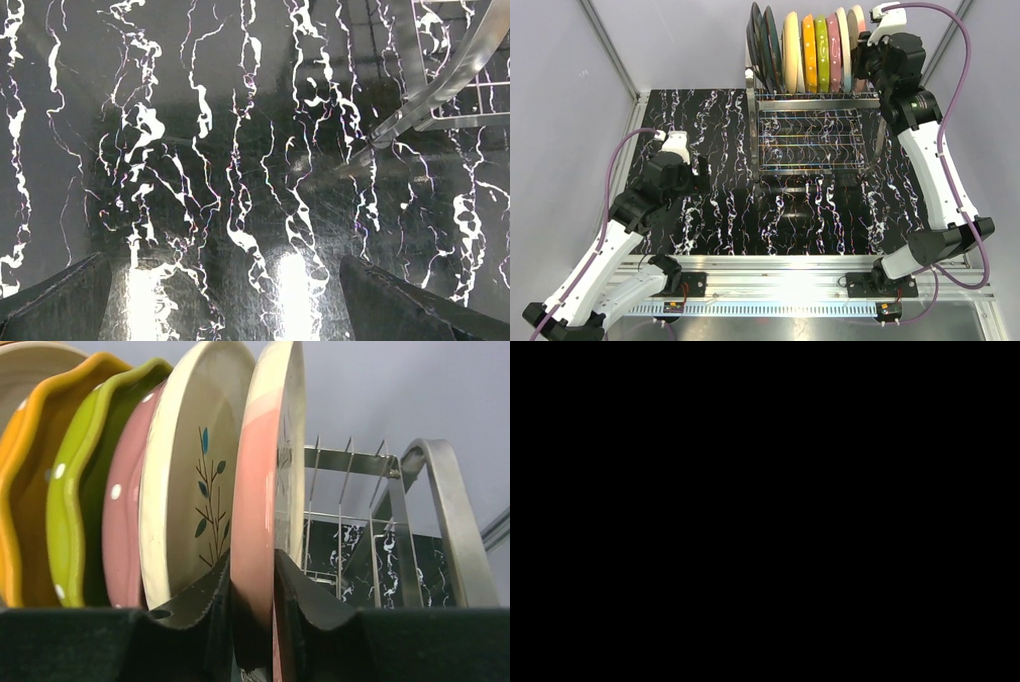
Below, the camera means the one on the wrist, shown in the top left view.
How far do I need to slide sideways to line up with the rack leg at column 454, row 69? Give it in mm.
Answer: About 139 millimetres right.
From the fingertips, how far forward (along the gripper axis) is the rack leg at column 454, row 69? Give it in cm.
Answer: 14.6 centimetres from the fingertips.
